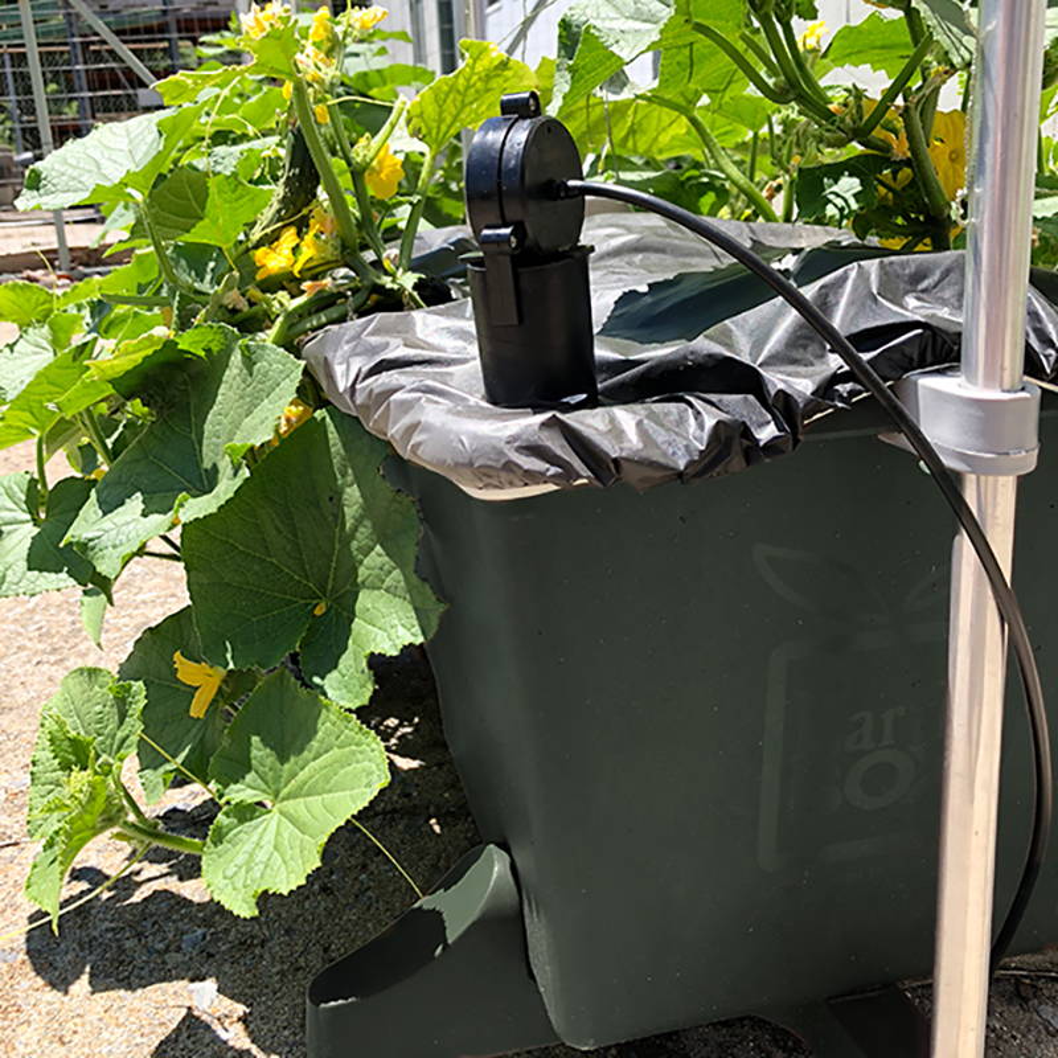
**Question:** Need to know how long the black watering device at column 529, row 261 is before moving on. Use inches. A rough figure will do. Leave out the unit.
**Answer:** 5

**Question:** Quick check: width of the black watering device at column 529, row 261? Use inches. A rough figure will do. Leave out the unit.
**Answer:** 2

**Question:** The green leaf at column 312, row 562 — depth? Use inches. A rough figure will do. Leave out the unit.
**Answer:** 42

